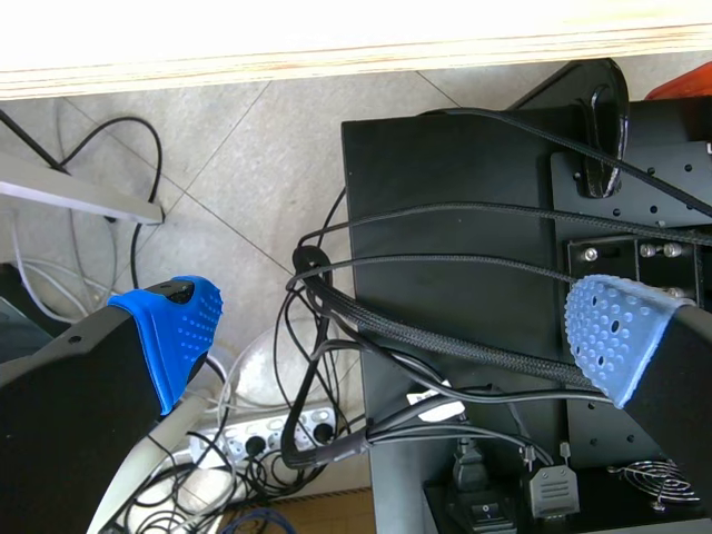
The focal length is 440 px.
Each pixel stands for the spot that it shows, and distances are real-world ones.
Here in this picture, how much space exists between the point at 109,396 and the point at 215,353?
2.635ft

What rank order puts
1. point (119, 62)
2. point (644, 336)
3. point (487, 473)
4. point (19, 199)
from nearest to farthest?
point (644, 336), point (119, 62), point (487, 473), point (19, 199)

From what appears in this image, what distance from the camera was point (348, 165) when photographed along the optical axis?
13.37 inches

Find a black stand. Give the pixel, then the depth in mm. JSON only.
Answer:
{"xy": [467, 223], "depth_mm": 346}

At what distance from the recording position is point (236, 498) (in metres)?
0.838

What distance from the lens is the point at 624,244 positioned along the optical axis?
328 millimetres

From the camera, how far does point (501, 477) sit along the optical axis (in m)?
0.343

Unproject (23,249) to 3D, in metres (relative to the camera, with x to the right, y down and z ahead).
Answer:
(-0.628, -0.050, 0.811)

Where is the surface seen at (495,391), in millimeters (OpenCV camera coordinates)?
(98, 82, 313)

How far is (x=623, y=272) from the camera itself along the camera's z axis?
0.330 m

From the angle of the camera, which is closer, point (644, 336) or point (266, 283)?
point (644, 336)

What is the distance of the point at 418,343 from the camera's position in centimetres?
31.6

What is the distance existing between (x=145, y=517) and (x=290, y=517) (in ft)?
0.945

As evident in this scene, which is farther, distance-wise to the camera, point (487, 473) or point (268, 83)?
point (268, 83)

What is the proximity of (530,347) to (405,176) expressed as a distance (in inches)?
6.67

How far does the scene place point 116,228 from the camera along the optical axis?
0.816m

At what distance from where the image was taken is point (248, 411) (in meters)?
0.841

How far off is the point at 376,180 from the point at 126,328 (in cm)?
27.9
